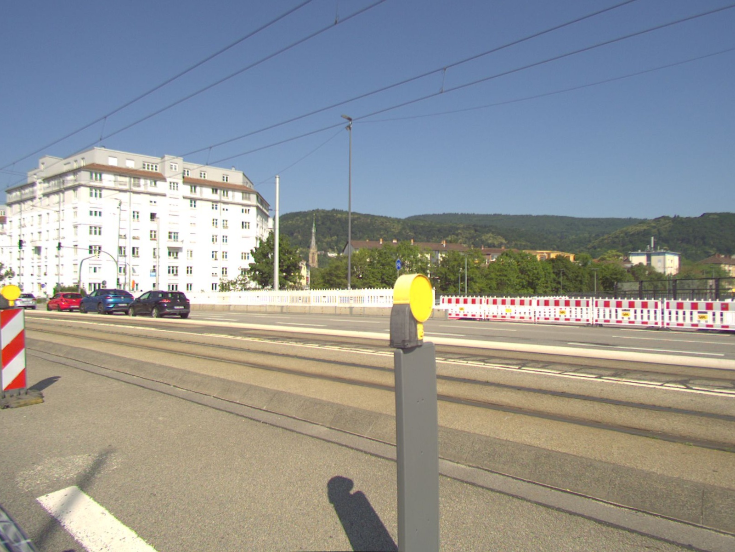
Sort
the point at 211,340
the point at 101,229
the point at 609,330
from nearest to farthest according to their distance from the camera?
the point at 211,340 → the point at 609,330 → the point at 101,229

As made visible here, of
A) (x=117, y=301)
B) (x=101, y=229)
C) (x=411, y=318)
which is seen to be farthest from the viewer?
(x=101, y=229)

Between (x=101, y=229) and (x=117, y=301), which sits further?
(x=101, y=229)

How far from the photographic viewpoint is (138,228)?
2844 inches

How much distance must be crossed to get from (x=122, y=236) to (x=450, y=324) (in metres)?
67.3

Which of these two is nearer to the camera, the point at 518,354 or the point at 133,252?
the point at 518,354

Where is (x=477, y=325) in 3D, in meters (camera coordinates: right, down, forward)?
(4.41, 1.95, 18.70)

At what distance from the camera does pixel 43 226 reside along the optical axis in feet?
244

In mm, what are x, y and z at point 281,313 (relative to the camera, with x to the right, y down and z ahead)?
(-5486, 2353, 29060)

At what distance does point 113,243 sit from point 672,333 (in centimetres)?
7391

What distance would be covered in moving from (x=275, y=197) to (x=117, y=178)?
4945cm

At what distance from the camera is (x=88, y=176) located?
222 ft

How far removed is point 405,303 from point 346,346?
13.5 meters

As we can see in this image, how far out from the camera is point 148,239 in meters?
73.2

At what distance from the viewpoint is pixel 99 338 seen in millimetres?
11673

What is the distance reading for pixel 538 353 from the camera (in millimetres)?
8641

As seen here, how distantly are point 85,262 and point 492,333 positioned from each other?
70.2 m

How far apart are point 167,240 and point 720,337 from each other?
7582 cm

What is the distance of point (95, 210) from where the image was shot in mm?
68454

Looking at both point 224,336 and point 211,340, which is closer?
point 211,340

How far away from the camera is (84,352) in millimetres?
8830

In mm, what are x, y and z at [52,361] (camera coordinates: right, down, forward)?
(-6200, 1635, 8744)

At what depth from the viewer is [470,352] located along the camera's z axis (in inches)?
356
